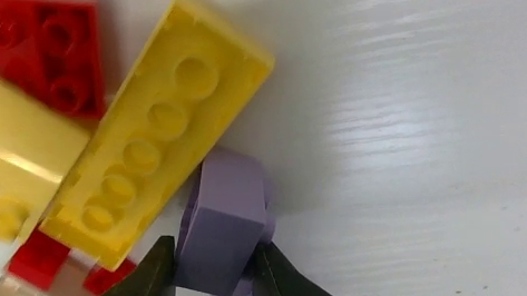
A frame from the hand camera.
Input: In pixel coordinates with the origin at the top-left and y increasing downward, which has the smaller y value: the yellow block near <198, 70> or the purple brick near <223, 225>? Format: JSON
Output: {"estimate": "the yellow block"}
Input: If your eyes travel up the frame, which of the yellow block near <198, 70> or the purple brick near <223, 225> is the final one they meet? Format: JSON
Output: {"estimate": "the yellow block"}
